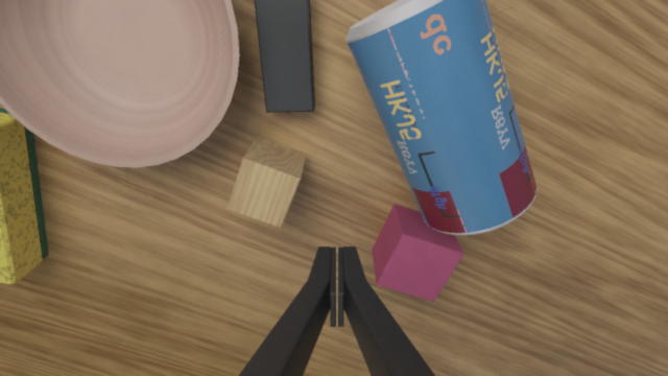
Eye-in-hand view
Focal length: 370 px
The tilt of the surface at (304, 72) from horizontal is 0 deg.
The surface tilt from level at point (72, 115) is 51 deg.
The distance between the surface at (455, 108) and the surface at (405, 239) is 9.0 centimeters.
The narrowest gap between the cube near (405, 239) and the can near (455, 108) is 1.0 centimeters.
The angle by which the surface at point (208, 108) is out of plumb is 34 deg.
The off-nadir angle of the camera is 26 deg.
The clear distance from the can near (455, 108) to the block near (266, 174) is 5.4 centimeters.
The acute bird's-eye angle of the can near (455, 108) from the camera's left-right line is 64 deg.
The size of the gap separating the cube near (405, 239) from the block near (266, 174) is 7.0 centimeters.
